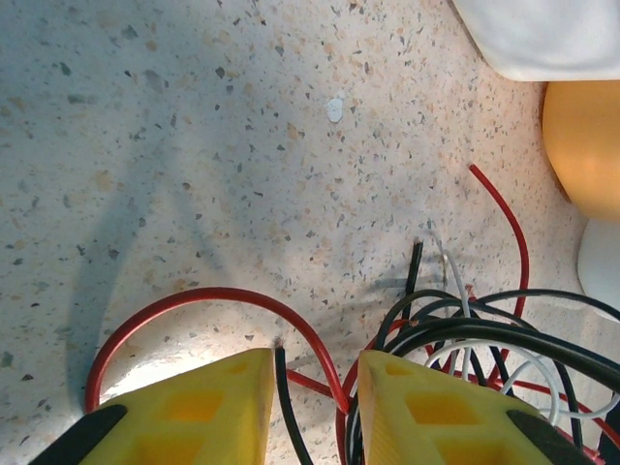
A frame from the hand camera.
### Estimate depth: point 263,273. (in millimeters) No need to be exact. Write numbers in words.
one hundred fifteen millimetres

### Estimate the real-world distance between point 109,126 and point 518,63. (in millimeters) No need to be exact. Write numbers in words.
one hundred fifty-four millimetres

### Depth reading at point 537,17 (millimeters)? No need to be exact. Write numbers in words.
one hundred twenty-four millimetres

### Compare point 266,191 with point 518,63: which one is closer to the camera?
point 266,191

